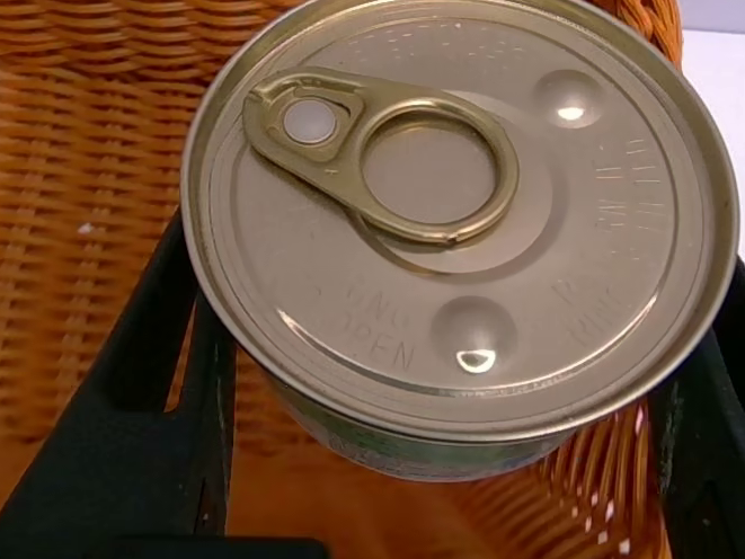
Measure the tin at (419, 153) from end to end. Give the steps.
Actual span ≈ 7.4 cm
Opposite edges: (306, 3), (612, 410)
Apparent span = √((612 − 306)² + (410 − 3)²) = 509 px
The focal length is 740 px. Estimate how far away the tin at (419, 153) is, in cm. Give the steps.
Distance from the camera = focal length × actual span ÷ apparent span = 740 × 7.4 ÷ 509 = 10.8 cm
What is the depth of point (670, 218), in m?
0.10
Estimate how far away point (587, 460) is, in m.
0.18
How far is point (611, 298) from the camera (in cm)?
9.4
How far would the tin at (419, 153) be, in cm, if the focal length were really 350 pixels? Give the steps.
Distance from the camera = focal length × actual span ÷ apparent span = 350 × 7.4 ÷ 509 = 5.1 cm
